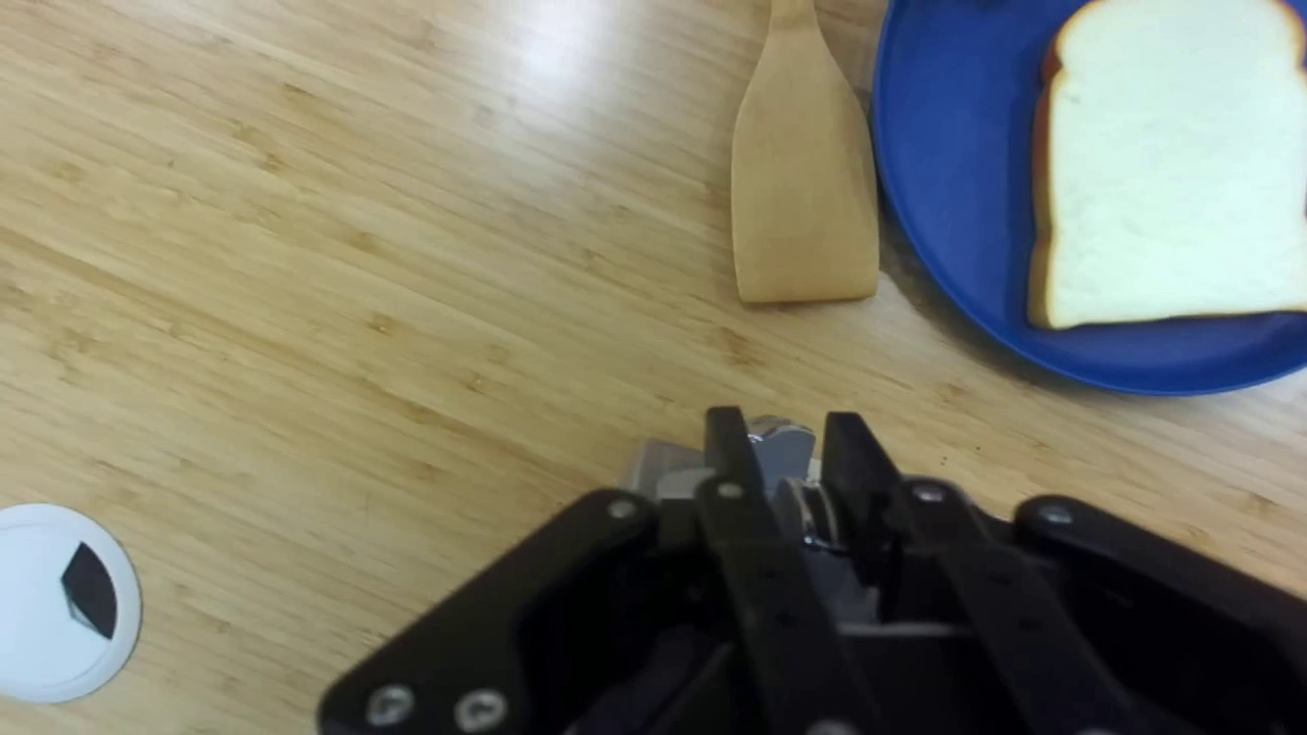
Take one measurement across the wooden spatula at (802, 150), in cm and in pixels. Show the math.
Physical size: about 5.9 cm
Edges: (731, 154), (870, 147)
Size in pixels = sqrt((870 - 731)^2 + (154 - 147)^2) = 139 px
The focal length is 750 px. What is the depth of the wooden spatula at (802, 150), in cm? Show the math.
Distance = focal length * physical size / size in pixels = 750 * 5.9 / 139 = 31.8 cm
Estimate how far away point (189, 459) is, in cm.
34.1
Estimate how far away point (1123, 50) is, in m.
0.299
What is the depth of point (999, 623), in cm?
8.9
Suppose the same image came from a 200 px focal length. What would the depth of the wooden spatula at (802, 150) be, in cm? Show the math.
Distance = focal length * physical size / size in pixels = 200 * 5.9 / 139 = 8.5 cm
